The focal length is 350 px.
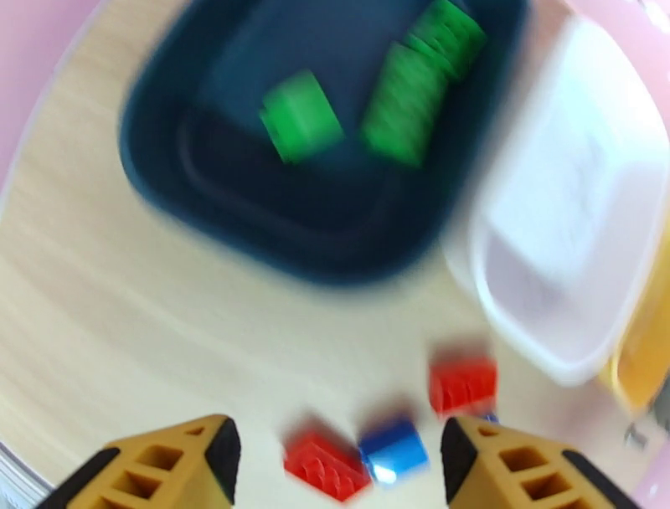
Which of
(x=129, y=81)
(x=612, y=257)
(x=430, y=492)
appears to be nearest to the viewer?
(x=129, y=81)

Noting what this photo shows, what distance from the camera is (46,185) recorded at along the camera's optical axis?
17.5 cm

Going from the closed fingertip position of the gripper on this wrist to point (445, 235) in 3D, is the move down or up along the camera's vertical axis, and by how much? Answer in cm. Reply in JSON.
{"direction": "up", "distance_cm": 6.0}

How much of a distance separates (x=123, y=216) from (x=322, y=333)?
14.9 centimetres

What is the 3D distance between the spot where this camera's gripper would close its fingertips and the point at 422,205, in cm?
12.6

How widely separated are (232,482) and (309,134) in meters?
0.154

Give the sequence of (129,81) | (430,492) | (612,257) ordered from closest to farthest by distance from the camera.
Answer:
(129,81)
(612,257)
(430,492)

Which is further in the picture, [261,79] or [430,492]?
[430,492]

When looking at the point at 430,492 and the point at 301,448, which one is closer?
the point at 301,448

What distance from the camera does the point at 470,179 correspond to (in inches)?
6.06

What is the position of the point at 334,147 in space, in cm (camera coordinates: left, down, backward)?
(0.2, -6.8, -20.3)

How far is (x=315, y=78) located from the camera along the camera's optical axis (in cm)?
19.4

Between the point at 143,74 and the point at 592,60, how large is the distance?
0.329m

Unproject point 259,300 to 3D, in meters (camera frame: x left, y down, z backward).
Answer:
(0.048, 0.023, -0.212)

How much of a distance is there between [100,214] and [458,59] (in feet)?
0.820

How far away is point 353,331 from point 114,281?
0.162 meters

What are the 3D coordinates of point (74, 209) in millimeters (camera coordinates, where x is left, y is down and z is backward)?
(178, -35, -182)

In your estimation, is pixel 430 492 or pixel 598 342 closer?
pixel 598 342

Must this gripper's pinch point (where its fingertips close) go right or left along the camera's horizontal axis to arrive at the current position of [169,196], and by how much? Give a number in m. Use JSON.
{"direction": "left", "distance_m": 0.076}

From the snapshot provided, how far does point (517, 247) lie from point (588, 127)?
0.141 metres

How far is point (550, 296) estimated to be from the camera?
245 millimetres

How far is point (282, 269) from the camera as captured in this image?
146 mm

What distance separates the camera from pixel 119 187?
0.613ft

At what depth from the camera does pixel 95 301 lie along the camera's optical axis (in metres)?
0.194

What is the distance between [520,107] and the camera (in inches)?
8.54

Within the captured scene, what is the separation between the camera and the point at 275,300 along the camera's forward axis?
213 mm

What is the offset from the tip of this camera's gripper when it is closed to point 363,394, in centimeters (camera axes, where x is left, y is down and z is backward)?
(-1.5, 4.4, -14.2)
